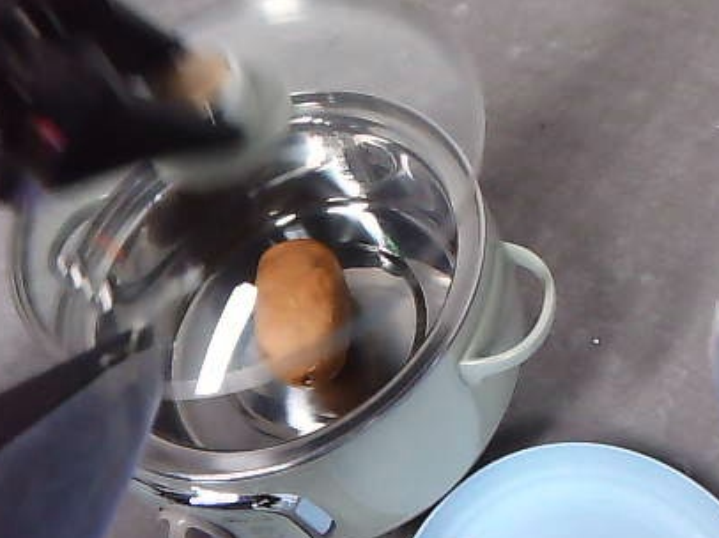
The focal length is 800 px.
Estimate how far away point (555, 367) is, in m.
0.491
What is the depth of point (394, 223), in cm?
52.2
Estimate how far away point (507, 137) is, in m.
0.608
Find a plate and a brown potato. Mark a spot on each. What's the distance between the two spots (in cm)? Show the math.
Plate: at (599, 531), depth ≈ 42.6 cm
Brown potato: at (305, 308), depth ≈ 43.0 cm
Gap in the image plane ≈ 19.6 cm
Depth gap = 43.0 - 42.6 = 0.4 cm
Straight-line distance = sqrt(gap in the image plane^2 + depth gap^2) = sqrt(19.6^2 + 0.4^2) = 19.6 cm
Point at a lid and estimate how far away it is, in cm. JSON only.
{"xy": [402, 66], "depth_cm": 67.2}
